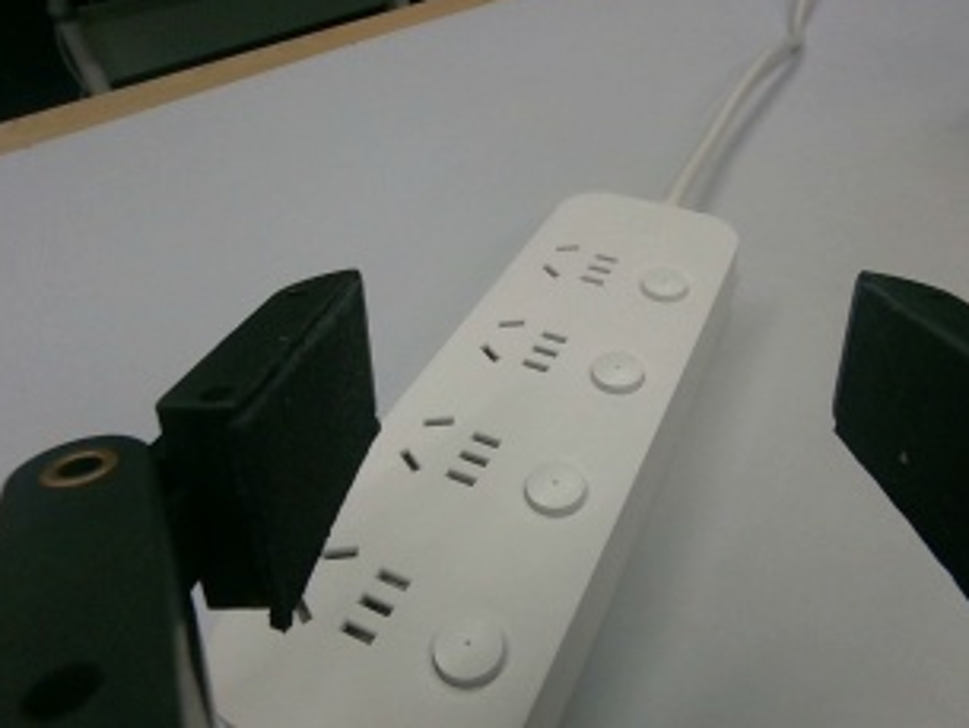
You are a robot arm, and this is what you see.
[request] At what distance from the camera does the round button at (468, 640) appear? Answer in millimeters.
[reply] 135 millimeters
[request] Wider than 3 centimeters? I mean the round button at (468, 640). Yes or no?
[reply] No
